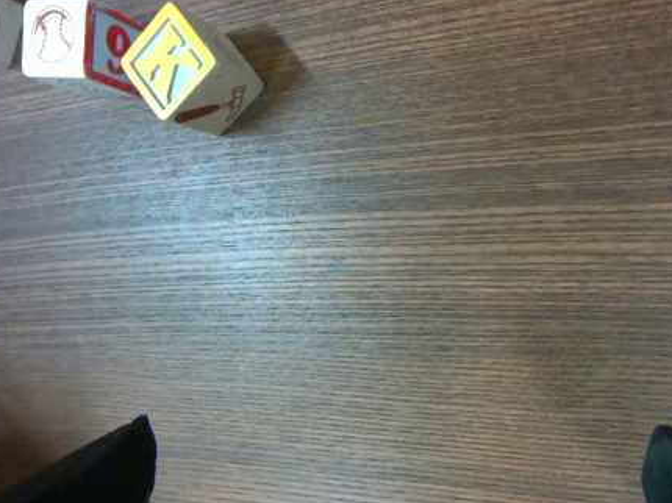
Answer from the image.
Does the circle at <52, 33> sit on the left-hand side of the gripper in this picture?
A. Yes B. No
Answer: A
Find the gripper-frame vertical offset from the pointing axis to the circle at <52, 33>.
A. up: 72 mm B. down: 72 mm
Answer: A
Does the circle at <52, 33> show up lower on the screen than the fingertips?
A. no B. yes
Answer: A
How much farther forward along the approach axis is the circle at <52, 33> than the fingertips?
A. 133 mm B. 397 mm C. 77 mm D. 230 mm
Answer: A
